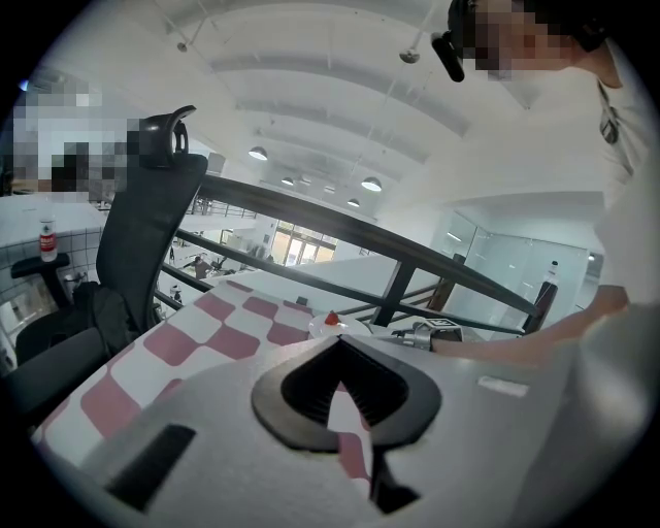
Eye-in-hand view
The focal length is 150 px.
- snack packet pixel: Can't see any snack packet.
- can see the plate: Yep.
